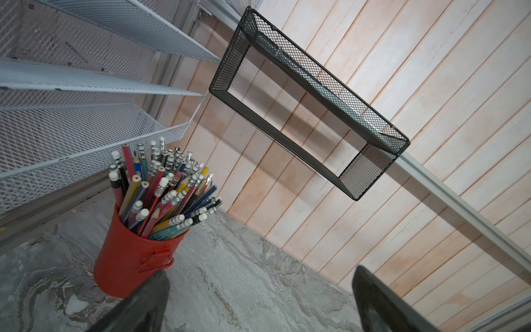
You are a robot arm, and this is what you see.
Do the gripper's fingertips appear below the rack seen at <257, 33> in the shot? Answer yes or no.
Yes
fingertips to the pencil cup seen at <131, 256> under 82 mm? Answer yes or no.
No
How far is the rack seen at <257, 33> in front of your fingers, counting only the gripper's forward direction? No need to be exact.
~288 mm
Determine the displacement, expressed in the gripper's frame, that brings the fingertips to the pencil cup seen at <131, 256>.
149 mm left, then 92 mm down, then 87 mm forward
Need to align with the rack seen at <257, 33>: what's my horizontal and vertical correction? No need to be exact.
5 mm left, then 135 mm up
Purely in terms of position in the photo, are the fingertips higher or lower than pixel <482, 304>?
Higher
